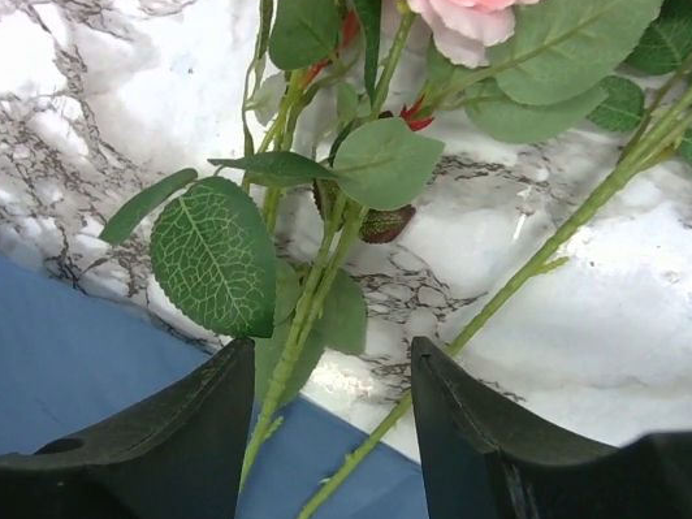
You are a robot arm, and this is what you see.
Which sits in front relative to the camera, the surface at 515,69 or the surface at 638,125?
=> The surface at 515,69, it seems.
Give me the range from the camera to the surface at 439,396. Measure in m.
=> That's 0.097 meters.
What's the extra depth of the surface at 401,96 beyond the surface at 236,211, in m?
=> Around 0.066 meters, I think.
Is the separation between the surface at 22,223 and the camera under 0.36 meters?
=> Yes.
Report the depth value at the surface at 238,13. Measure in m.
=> About 0.225 meters.
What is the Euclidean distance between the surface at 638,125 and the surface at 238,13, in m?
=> ~0.169 meters
